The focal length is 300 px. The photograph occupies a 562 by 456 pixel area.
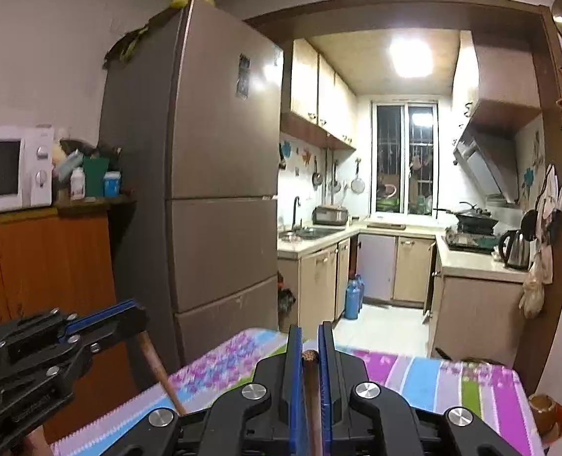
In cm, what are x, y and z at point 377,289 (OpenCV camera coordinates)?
(97.6, 62.4, 293.8)

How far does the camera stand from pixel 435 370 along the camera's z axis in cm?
58.9

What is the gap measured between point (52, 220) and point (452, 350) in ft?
6.058

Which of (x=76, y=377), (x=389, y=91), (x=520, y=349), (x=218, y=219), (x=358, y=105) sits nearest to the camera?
(x=76, y=377)

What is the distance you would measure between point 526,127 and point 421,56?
1101 mm

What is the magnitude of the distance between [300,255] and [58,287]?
128.0 cm

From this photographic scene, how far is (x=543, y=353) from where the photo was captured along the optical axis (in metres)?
0.900

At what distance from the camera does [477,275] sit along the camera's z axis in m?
1.260

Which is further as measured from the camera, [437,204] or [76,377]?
[437,204]

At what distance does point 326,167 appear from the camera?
11.242 feet

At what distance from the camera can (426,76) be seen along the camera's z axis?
2.393 meters

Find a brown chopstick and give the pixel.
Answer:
(316, 433)

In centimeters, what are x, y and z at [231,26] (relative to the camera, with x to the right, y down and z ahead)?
(-19.5, -73.8, 92.6)

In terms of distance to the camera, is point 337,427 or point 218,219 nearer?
point 337,427

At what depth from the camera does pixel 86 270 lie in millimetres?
818

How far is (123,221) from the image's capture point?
1011 mm

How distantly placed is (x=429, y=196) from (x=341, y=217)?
1080 mm

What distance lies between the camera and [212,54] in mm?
880
